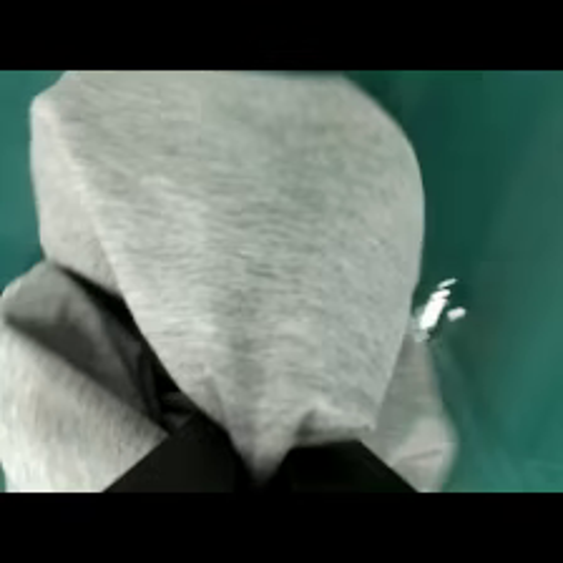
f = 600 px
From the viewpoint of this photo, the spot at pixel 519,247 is 8.5 inches away.
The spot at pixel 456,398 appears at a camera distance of 9.6 inches.
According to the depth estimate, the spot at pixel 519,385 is 9.5 inches from the camera.
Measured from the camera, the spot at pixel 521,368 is 9.4 inches away.
